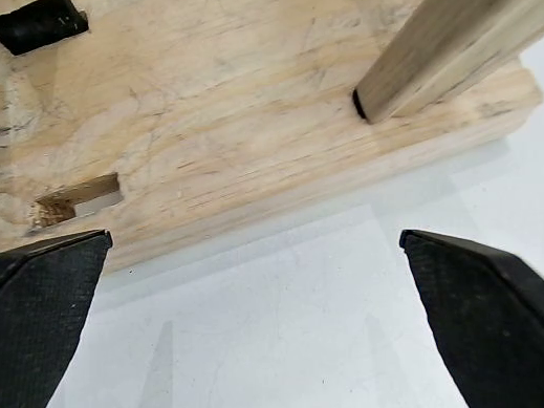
Please determine how far apart pixel (20, 131) and pixel (73, 270) are.
1. 4.8 cm
2. 9.6 cm
3. 19.6 cm
Answer: 2
Please determine how far apart pixel (24, 195) and pixel (102, 101) are.
1. 9.3 cm
2. 5.1 cm
Answer: 2
Please determine how far apart pixel (61, 362) and pixel (93, 253) are.
1. 0.4 cm
2. 2.9 cm
3. 1.5 cm
4. 0.8 cm
Answer: 2
